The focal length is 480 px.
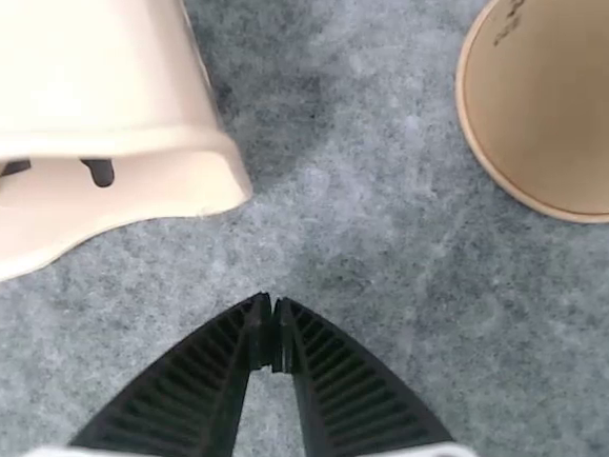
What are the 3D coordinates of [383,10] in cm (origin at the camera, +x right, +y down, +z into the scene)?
(2.7, -7.5, 16.5)

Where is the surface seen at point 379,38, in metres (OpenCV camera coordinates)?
(0.025, -0.065, 0.164)

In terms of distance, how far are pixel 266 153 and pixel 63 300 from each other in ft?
0.285

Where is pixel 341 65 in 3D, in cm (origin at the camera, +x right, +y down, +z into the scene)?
(1.3, -5.6, 16.5)

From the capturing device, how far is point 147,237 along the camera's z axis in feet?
0.540

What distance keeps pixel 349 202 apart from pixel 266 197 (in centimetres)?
2.9

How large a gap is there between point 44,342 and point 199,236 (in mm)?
65

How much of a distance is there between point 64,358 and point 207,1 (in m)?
0.134

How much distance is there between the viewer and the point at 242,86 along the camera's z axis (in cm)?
16.7

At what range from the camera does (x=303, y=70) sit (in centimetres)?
16.5

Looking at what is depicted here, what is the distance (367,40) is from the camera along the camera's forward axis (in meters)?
0.164

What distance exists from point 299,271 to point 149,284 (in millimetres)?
52

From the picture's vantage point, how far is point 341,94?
6.46 inches

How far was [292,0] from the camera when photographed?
0.545 ft

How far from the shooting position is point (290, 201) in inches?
6.43

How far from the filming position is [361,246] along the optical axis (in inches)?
6.36

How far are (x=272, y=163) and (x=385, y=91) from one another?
46 mm

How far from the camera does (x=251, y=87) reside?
0.166 metres
